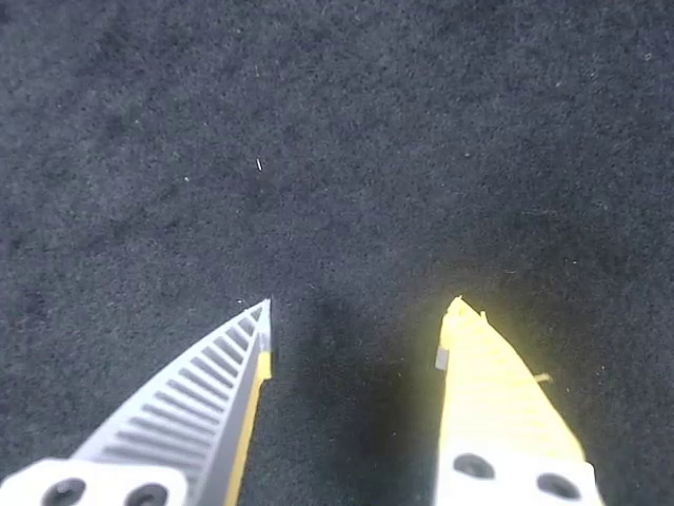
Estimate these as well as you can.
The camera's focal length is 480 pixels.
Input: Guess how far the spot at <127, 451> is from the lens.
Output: 0.08 metres
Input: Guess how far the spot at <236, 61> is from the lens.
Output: 0.14 metres
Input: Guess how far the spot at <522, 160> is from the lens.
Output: 0.15 metres
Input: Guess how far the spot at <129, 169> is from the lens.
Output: 0.14 metres
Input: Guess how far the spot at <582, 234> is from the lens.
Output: 0.16 metres
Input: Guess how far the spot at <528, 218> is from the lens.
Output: 0.15 metres
